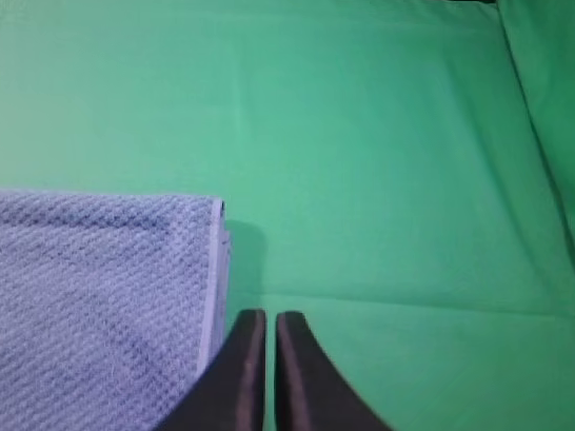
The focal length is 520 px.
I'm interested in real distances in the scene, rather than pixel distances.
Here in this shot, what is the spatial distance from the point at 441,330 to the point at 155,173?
0.912 ft

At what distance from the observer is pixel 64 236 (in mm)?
409

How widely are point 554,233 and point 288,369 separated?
1.458ft

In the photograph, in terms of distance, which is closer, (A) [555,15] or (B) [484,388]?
(B) [484,388]

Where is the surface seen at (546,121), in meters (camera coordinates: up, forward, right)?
(0.088, 0.497, 0.242)

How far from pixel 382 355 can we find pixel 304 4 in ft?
1.23

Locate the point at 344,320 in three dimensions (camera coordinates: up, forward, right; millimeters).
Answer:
(-85, 425, 46)

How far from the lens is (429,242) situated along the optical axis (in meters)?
0.46

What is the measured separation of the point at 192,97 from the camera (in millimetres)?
502

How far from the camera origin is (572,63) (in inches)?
18.21

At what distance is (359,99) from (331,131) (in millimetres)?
49

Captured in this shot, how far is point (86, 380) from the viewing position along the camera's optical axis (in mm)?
367

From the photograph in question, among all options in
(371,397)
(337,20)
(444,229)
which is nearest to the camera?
(371,397)

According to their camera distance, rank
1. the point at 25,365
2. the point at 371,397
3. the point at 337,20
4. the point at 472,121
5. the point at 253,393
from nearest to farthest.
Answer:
the point at 253,393
the point at 25,365
the point at 371,397
the point at 472,121
the point at 337,20

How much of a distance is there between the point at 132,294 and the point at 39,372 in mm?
81

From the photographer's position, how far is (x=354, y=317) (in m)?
0.43

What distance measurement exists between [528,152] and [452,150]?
72 millimetres

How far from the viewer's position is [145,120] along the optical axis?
0.49m

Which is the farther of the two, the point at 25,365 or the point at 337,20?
the point at 337,20

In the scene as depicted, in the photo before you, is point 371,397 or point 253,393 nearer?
point 253,393

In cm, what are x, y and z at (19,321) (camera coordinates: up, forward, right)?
(-7.8, 38.0, -19.7)

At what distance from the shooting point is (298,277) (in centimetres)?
43.6

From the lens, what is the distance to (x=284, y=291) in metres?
0.43
